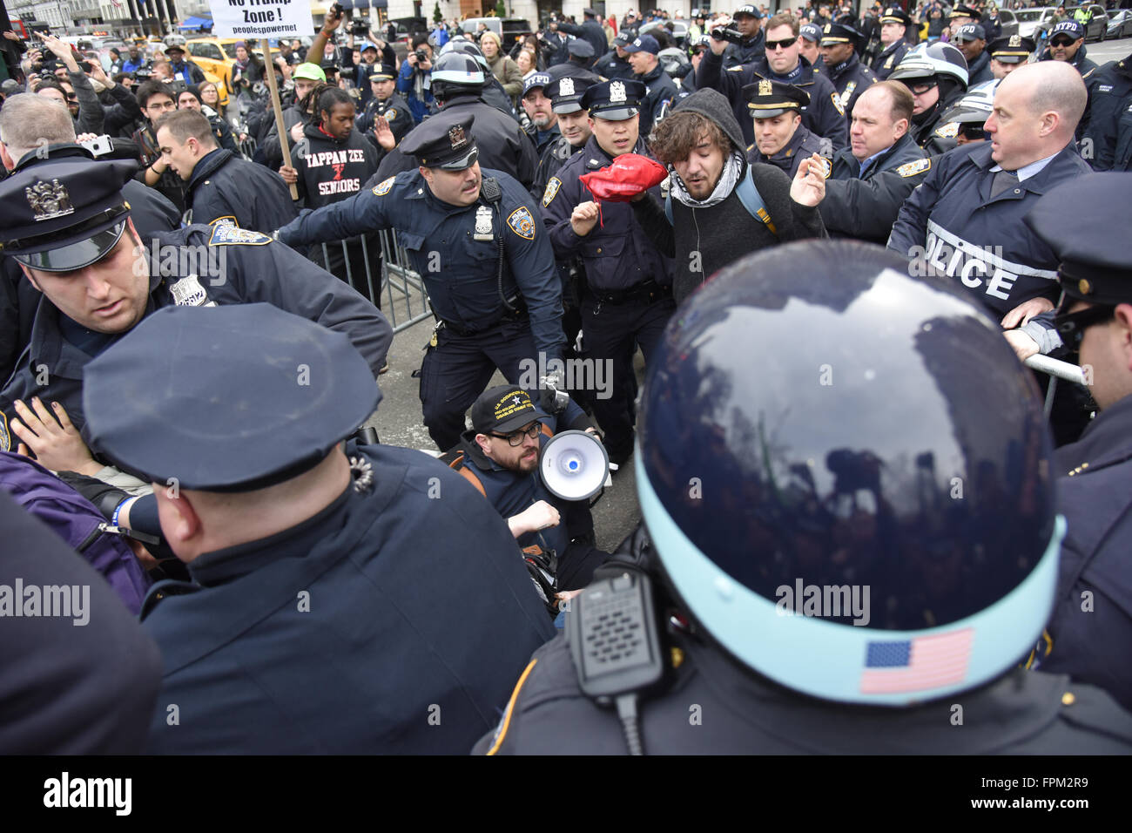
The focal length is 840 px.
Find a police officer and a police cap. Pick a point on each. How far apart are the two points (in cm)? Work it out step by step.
Police officer: pixel (306, 549), depth ≈ 84.0 cm
Police cap: pixel (225, 396), depth ≈ 79.4 cm
Difference across the image ≈ 16.3 cm
Depth difference = 84.0 - 79.4 = 4.6 cm
Straight-line distance = √(difference across the image² + depth difference²) = √(16.3² + 4.6²) = 16.9 cm
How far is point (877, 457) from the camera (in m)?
0.587
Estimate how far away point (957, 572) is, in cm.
59.4
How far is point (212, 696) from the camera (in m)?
0.788
